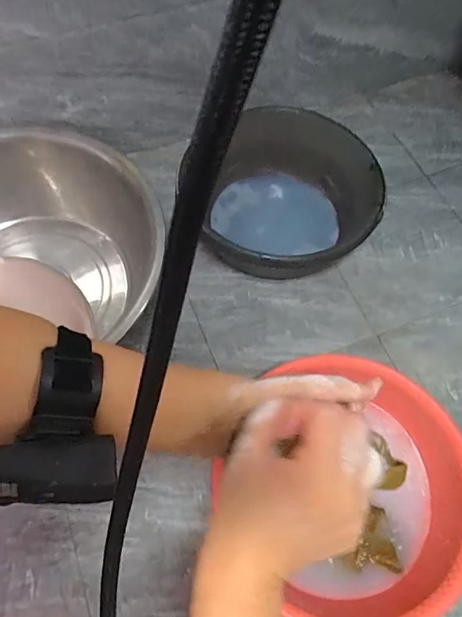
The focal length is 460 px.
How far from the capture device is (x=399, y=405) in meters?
0.722

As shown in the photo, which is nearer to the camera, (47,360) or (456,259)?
(47,360)

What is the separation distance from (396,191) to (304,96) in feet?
1.420

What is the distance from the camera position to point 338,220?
1022mm

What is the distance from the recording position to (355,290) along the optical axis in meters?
0.973

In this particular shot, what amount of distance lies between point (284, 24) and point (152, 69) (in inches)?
13.12

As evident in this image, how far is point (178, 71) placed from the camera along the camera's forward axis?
1.147 m

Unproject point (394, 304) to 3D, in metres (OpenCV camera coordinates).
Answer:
(0.341, -0.009, 0.960)

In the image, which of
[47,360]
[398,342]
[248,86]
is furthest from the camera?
[248,86]

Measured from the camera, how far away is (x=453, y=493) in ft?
2.220

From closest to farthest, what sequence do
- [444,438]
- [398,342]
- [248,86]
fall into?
[444,438], [398,342], [248,86]

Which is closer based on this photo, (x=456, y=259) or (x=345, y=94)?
(x=456, y=259)

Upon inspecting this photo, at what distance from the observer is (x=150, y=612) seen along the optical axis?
665 mm

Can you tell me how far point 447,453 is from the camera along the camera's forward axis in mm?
689

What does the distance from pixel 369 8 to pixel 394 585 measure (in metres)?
1.222

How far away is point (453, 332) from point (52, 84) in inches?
39.69

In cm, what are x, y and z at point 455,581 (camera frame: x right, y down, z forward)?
(29.2, 35.5, 59.7)

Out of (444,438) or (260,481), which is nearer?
(260,481)

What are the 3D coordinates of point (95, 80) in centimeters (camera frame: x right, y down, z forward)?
(-32.2, -54.0, 108.8)

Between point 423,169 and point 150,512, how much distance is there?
0.991 m

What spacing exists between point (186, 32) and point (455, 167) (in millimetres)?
723

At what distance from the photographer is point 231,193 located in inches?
44.01

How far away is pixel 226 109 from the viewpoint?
127.8 cm
